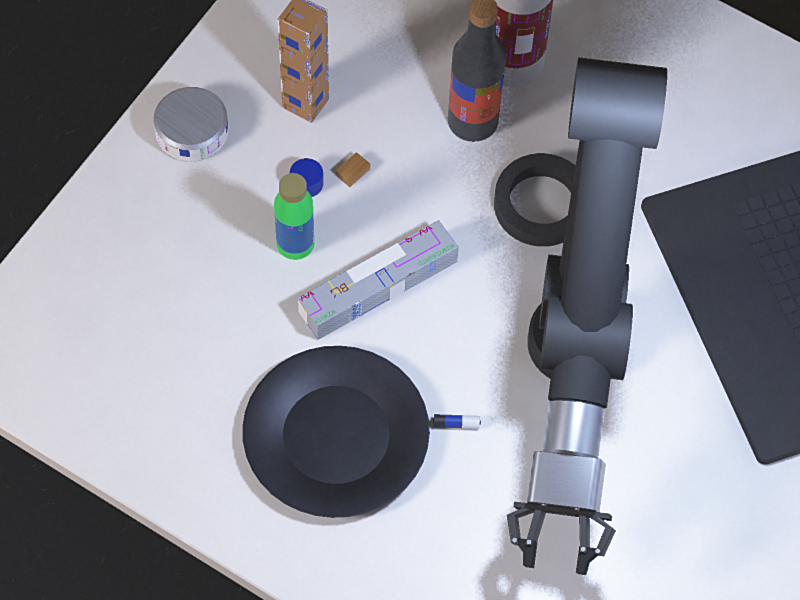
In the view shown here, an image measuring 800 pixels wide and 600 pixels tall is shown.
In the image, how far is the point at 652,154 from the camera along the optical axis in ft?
8.32

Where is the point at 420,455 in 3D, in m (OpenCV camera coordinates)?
(0.022, 0.167, 2.343)

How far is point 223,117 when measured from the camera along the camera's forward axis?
8.225 ft

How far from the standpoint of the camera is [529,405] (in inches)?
94.06

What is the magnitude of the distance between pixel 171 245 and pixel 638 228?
1.747 ft

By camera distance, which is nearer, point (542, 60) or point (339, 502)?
point (339, 502)

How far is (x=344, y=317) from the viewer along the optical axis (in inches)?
94.91

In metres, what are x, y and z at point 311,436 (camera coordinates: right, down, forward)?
(-0.096, 0.148, 2.363)

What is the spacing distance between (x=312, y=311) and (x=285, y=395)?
97 mm

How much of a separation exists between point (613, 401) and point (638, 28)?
494 millimetres

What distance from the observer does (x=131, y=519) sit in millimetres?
3303

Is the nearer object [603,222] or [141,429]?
[603,222]

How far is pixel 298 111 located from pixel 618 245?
53.0 cm

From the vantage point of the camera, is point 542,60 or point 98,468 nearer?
point 98,468

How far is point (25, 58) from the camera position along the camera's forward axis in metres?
3.67

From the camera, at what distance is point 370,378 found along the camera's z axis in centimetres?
238.9

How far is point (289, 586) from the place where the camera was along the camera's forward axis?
228.9 cm
